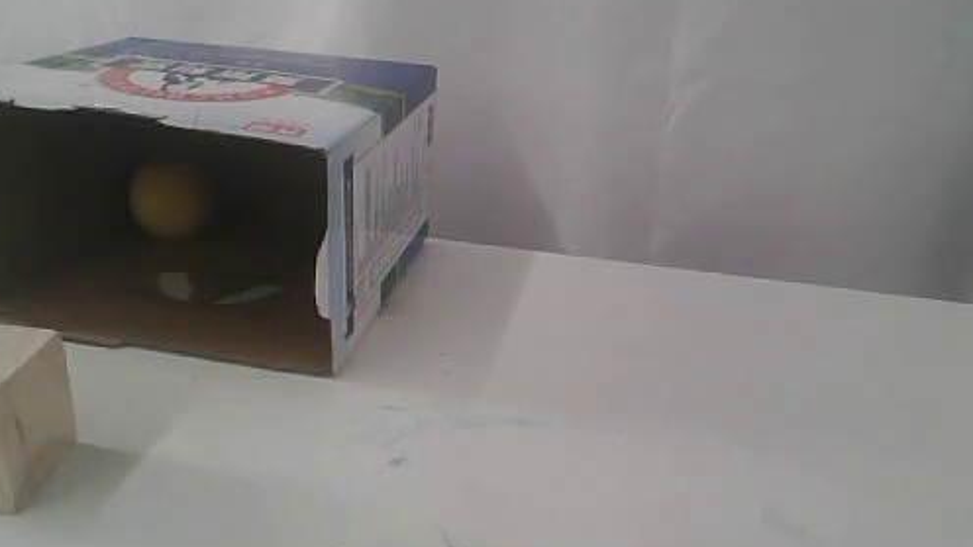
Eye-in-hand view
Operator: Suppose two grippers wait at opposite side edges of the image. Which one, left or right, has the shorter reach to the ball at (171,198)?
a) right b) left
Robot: b) left
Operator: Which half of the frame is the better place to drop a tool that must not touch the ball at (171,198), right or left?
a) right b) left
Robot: a) right
